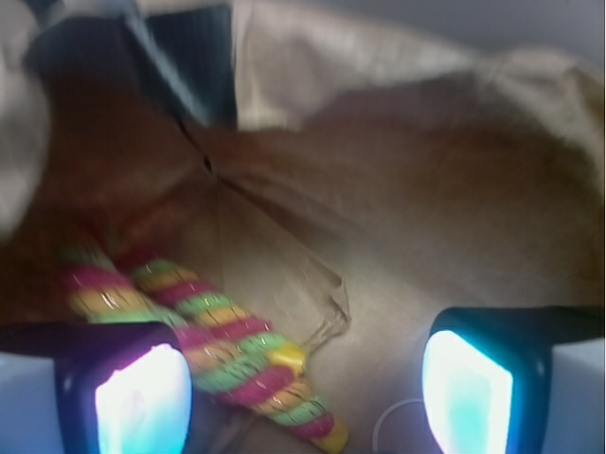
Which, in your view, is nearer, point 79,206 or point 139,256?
point 79,206

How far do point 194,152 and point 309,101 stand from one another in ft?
0.300

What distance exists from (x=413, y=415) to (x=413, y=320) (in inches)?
1.51

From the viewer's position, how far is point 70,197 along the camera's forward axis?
4.43 inches

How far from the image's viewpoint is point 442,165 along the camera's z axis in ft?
0.340

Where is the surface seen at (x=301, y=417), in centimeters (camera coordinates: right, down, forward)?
(0.5, 6.3, 10.3)

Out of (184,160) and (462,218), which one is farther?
(184,160)

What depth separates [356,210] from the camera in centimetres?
14.0

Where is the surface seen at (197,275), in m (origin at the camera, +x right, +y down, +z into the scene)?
(-0.043, 0.021, 0.149)

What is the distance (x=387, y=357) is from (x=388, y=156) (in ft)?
0.273

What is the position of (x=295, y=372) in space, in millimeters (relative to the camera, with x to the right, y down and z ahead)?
(3, 49, 109)

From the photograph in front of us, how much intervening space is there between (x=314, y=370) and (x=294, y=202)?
0.076 m

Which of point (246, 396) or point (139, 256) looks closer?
point (246, 396)

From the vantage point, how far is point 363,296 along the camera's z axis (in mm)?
139

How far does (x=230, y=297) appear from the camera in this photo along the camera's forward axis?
0.145 meters

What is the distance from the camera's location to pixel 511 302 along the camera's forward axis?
0.121 m

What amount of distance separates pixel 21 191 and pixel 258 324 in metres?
0.090

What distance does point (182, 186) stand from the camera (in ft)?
0.516

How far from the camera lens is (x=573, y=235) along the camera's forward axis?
0.294 ft

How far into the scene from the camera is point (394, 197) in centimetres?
12.4

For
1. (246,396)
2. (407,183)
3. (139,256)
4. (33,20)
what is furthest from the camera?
(139,256)

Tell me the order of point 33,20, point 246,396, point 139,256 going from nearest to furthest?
point 33,20 → point 246,396 → point 139,256

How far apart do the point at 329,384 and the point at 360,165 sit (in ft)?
0.296
